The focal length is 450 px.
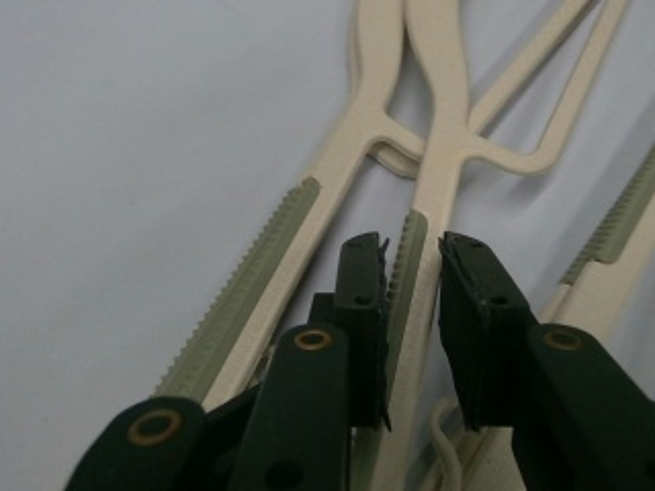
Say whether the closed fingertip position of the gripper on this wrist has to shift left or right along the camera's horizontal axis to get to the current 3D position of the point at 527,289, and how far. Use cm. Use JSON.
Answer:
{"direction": "right", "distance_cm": 3.4}

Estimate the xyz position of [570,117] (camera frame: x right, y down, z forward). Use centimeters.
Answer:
(7.6, -4.0, 13.3)

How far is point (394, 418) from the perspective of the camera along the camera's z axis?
0.085 metres

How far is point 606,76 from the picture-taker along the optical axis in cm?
13.7

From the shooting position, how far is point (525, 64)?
0.140m

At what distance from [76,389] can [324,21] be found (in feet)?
0.442

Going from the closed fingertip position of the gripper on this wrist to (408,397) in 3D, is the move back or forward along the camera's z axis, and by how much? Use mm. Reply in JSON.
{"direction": "back", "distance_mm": 26}

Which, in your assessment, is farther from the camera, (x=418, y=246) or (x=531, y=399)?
(x=418, y=246)

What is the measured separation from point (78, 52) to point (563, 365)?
17.2 centimetres

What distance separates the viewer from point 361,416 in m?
0.077

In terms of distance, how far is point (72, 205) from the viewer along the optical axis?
0.135 meters

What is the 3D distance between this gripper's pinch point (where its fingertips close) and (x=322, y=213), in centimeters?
2.7

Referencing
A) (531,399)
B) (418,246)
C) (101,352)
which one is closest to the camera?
(531,399)

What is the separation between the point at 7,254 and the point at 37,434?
2.00 inches

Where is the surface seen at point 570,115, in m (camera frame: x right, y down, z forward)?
(0.076, -0.041, 0.133)

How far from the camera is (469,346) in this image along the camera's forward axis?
0.248ft

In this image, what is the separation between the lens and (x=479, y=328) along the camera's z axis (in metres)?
0.071

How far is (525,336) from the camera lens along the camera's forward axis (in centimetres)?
6.8

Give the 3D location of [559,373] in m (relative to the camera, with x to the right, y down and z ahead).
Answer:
(0.032, 0.018, 0.058)

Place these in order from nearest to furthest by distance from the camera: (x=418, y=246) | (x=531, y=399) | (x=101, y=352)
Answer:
(x=531, y=399) < (x=418, y=246) < (x=101, y=352)

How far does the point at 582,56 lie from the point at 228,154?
4.74 inches

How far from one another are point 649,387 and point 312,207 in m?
0.097

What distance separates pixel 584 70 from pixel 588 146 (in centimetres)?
3.0

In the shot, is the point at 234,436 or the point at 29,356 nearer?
the point at 234,436

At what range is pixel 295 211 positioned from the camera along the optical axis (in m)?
0.122

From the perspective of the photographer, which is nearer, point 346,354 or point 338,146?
point 346,354

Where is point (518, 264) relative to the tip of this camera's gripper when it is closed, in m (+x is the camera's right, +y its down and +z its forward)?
(0.033, -0.002, 0.005)
